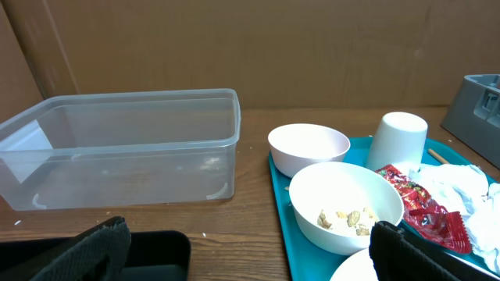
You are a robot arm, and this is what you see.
Which direction and how far sideways to align the fingertips with the small white bowl at (x=306, y=144)? Use inches. Roughly is fine.
=> About 4 inches to the right, I think.
What's the spacing between the jaw tips and the red wrapper at (x=438, y=225)? Use inches. Roughly is fine.
=> About 10 inches.
Which one's closer to my fingers, the black tray at (x=160, y=248) or the cup at (x=396, y=148)?
=> Looks like the black tray.
Compute the distance along the gripper's forward axis from the finger tips to the small white bowl at (x=306, y=144). Use inches. Roughly is fine.
=> About 12 inches along the axis.
